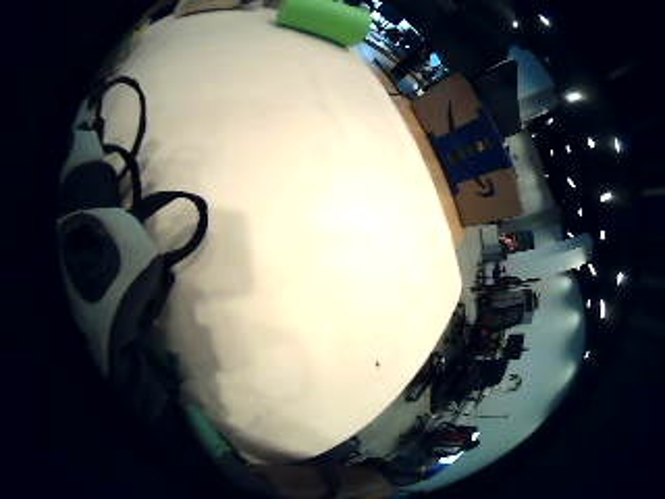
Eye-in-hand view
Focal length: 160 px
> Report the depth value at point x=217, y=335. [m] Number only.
0.046
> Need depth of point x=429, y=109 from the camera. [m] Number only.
0.311
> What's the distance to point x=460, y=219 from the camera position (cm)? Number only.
33.8
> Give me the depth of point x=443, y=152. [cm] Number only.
32.3
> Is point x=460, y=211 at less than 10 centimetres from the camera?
No
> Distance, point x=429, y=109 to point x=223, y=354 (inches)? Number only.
20.8
